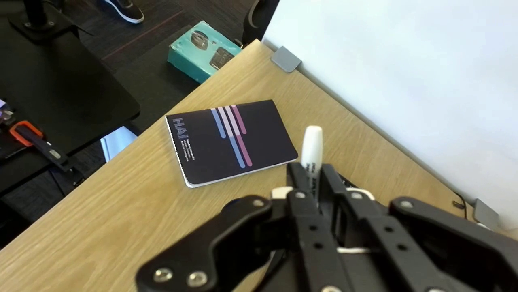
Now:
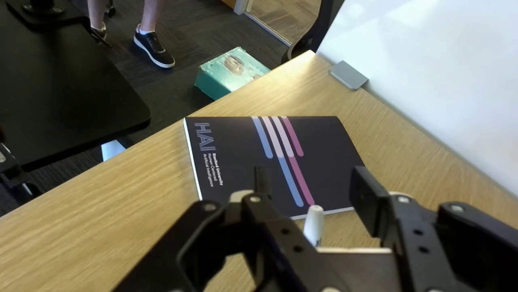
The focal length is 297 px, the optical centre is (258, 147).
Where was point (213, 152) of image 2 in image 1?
[186, 139]
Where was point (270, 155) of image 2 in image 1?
[224, 136]
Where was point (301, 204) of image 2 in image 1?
[243, 166]
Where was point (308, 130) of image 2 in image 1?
[250, 114]
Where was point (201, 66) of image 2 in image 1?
[171, 45]
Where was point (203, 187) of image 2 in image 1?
[183, 162]
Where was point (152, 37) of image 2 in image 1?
out of view
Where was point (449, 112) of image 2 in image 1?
[355, 88]
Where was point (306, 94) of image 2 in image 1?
[251, 82]
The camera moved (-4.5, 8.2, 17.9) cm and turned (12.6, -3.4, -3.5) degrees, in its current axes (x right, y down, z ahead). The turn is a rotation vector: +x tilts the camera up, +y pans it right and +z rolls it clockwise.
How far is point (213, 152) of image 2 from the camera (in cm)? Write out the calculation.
In image 1: (186, 139)
Lens distortion: small
With the camera's turn undone = (186, 139) rotated by (-12.6, 3.4, 3.5) degrees = (202, 201)
Shift in y = 201 - 152 = 49 px
Pixels from centre = 201 - 147 = 54 px
Depth = (focal length * move down - pixels from centre * move ahead) / shift = (297 * 8.2 - 54 * 17.9) / 49 = (2435.4 - 966.6) / 49 = 1468.8 / 49 = 30.0 cm
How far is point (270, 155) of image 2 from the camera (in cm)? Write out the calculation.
In image 1: (224, 136)
Lens distortion: small
With the camera's turn undone = (224, 136) rotated by (-12.6, 3.4, 3.5) degrees = (240, 200)
Shift in y = 200 - 155 = 45 px
Pixels from centre = 200 - 147 = 53 px
Depth = (focal length * move down - pixels from centre * move ahead) / shift = (297 * 8.2 - 53 * 17.9) / 45 = (2435.4 - 948.7) / 45 = 1486.7 / 45 = 33.0 cm
